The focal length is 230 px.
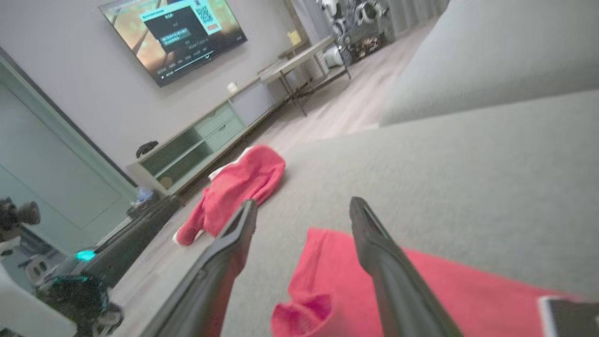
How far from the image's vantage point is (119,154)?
201.6cm

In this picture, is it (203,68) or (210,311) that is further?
(203,68)

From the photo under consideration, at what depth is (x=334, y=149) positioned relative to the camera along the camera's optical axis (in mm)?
441

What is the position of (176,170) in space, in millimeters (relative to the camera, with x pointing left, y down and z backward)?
(1169, -159, -2170)

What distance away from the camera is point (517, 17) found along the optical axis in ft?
1.63

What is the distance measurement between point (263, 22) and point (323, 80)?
1065 mm

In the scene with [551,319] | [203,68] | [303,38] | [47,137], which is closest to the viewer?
[551,319]

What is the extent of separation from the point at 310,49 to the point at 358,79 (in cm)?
56.3

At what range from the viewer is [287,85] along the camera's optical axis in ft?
8.30

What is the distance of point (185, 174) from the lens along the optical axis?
7.267ft

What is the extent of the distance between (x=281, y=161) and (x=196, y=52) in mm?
2504

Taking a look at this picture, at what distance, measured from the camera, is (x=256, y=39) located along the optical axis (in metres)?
2.88

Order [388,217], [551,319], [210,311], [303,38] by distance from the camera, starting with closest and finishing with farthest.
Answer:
[210,311] → [551,319] → [388,217] → [303,38]

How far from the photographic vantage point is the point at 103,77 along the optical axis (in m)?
1.92

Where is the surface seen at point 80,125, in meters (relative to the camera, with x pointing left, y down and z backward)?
(1.812, -0.514, -1.835)

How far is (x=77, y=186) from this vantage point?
1.95 m

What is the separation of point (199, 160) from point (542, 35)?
94.11 inches

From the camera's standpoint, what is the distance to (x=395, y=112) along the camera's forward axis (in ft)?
1.80

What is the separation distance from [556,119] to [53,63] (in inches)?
110.18

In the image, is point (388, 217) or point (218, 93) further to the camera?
point (218, 93)

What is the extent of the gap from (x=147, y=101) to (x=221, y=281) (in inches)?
103.86

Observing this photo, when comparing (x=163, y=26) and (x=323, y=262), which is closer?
(x=323, y=262)

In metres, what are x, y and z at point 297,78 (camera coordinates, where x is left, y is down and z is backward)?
(0.031, -1.442, -3.037)
